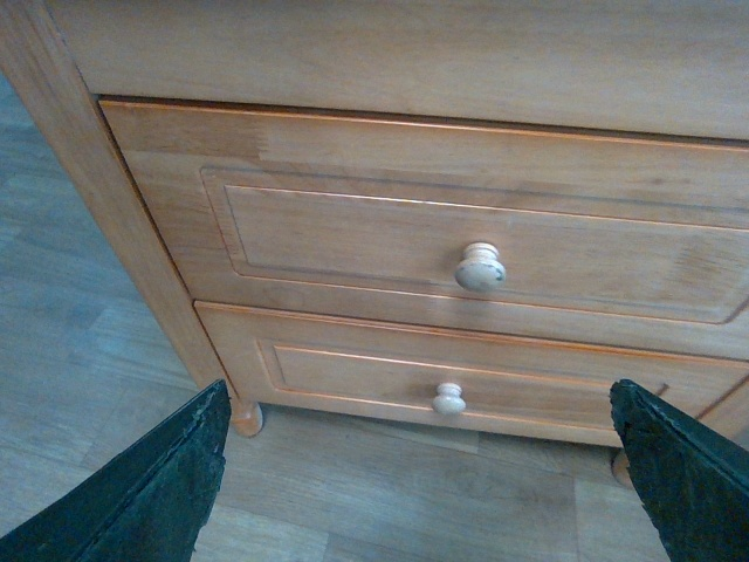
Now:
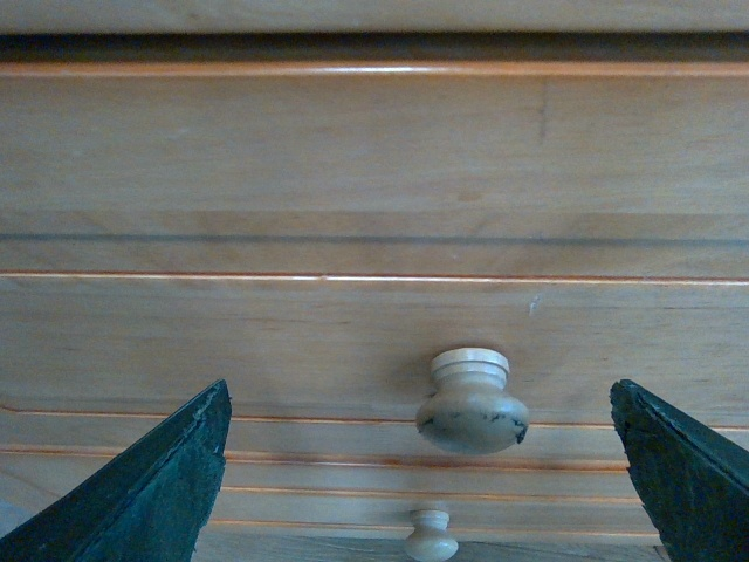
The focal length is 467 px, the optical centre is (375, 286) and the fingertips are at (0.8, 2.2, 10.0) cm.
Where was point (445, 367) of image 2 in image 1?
[470, 250]
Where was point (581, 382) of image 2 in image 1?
[533, 270]
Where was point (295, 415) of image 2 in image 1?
[390, 286]
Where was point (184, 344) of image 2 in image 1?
[352, 233]
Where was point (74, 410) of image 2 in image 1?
[275, 276]
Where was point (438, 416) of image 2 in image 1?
[465, 265]
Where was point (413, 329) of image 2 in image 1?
[458, 231]
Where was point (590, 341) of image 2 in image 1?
[535, 244]
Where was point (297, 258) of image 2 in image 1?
[415, 192]
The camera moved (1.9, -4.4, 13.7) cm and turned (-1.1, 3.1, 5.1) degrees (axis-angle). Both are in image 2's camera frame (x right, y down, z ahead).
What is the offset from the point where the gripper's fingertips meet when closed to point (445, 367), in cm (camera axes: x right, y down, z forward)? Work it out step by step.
Match in image 1: (470, 250)
Lens distortion: small
With the camera's turn undone = (470, 250) rotated by (1.1, -3.1, -5.1) degrees = (440, 234)
Parallax in y = 234 - 367 = -133 px
Pixels from centre = 234 - 286 = -52 px
Depth = (focal length · move down - pixels from centre · move ahead) / parallax = (467 · (-4.4) - (-52) · 13.7) / (-133) = (-2054.8 - (-712.4)) / (-133) = -1342.4 / (-133) = 10.1 cm
Right of the camera = (x - centre x) · depth / focal length = (445 - 375) · 10.1 / 467 = 1.5 cm
Down from the camera = (y - centre y) · depth / focal length = (367 - 286) · 10.1 / 467 = 1.8 cm
Offset = (right, down, depth) - fingertips = (1.5, 1.8, 10.1) - (0.8, 2.2, 10.0) = (0.7, -0.4, 0.1) cm
Between the fingers? yes
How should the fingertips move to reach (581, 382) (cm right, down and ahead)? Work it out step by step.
Match in image 1: (533, 270)
Lens distortion: small
With the camera's turn undone = (533, 270) rotated by (1.1, -3.1, -5.1) degrees = (503, 249)
Parallax in y = 249 - 382 = -133 px
Pixels from centre = 249 - 286 = -37 px
Depth = (focal length · move down - pixels from centre · move ahead) / parallax = (467 · (-4.4) - (-37) · 13.7) / (-133) = (-2054.8 - (-506.9)) / (-133) = -1547.9 / (-133) = 11.6 cm
Right of the camera = (x - centre x) · depth / focal length = (581 - 375) · 11.6 / 467 = 5.1 cm
Down from the camera = (y - centre y) · depth / focal length = (382 - 286) · 11.6 / 467 = 2.4 cm
Offset = (right, down, depth) - fingertips = (5.1, 2.4, 11.6) - (0.8, 2.2, 10.0) = (4.3, 0.2, 1.6) cm
Between the fingers? maybe
